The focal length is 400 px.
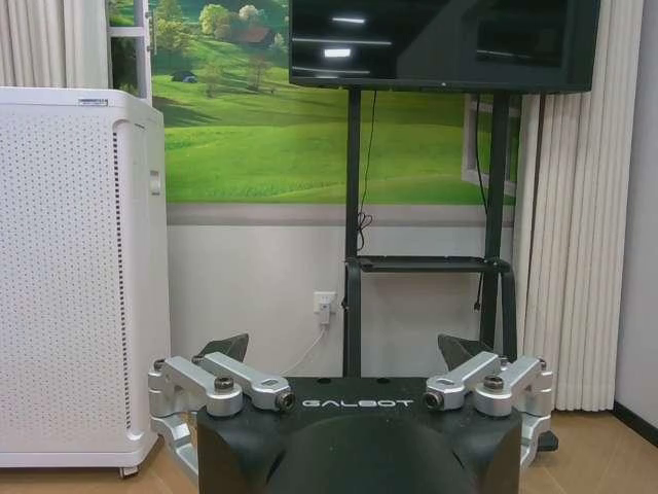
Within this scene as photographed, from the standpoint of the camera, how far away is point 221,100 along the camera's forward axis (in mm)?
1482

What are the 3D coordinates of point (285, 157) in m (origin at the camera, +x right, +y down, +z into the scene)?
(-0.144, -0.349, 1.512)

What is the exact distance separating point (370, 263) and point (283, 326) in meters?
0.478

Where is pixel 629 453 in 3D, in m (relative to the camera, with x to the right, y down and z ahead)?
(0.993, 0.657, 1.296)

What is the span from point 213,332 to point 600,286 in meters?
1.461

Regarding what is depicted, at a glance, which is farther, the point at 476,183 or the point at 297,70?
the point at 476,183

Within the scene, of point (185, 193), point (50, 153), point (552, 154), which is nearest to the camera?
point (50, 153)

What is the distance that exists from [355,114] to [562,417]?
1.349 m

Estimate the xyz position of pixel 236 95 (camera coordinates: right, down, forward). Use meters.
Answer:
(-0.320, -0.575, 1.480)

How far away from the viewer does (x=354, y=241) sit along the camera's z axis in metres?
1.414

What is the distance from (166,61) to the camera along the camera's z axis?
1.462 m

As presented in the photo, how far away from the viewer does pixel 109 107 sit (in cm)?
98.2

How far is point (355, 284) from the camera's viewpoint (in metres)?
1.317

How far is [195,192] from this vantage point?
152.8 cm

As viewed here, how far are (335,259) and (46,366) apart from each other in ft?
3.190

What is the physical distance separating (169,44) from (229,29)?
0.750 feet

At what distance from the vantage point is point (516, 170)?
151.2 centimetres

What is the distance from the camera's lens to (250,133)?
1499 millimetres

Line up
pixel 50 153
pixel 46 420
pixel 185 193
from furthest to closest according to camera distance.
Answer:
1. pixel 185 193
2. pixel 46 420
3. pixel 50 153

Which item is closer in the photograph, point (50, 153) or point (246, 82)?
point (50, 153)

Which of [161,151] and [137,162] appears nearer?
[137,162]

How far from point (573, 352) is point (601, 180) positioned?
625 millimetres

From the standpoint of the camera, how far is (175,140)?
1.500 m
